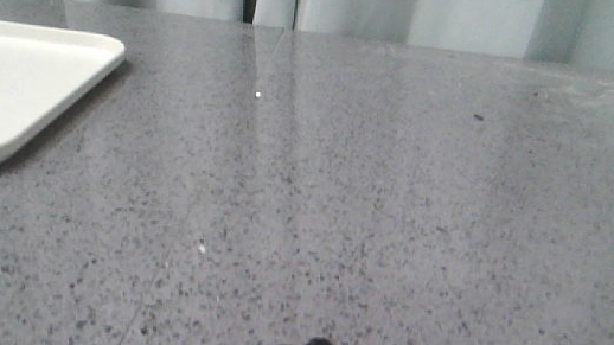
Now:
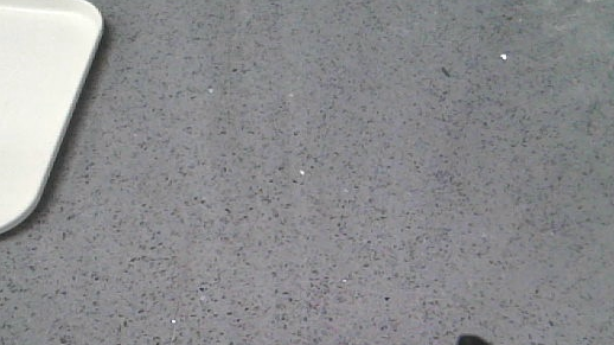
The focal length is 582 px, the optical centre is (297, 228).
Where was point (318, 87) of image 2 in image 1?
[344, 115]
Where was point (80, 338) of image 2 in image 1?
[28, 269]
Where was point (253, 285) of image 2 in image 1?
[268, 242]
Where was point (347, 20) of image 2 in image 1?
[372, 82]
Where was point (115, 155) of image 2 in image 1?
[116, 136]
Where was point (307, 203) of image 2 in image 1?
[335, 186]
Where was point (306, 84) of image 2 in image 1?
[331, 112]
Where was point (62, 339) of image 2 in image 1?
[3, 268]
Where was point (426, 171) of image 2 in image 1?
[472, 175]
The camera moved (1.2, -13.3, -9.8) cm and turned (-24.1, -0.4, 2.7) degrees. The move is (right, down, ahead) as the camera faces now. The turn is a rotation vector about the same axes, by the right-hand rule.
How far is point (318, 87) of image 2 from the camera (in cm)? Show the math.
In image 1: (344, 115)
Lens distortion: small
Corrected for the turn = (344, 115) rotated by (24.1, 0.4, -2.7) degrees = (345, -184)
Parallax in y = -184 - 87 = -271 px
Pixels from centre = -184 - 228 = -412 px
Depth = (focal length * move down - pixels from centre * move ahead) / parallax = (582 * (-13.3) - (-412) * (-9.8)) / (-271) = (-7740.6 - 4037.6) / (-271) = -11778.2 / (-271) = 43.5 cm
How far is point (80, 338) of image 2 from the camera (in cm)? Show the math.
In image 1: (28, 269)
Lens distortion: small
Corrected for the turn = (28, 269) rotated by (24.1, 0.4, -2.7) degrees = (14, 30)
Parallax in y = 30 - 338 = -308 px
Pixels from centre = 30 - 228 = -198 px
Depth = (focal length * move down - pixels from centre * move ahead) / parallax = (582 * (-13.3) - (-198) * (-9.8)) / (-308) = (-7740.6 - 1940.4) / (-308) = -9681 / (-308) = 31.4 cm
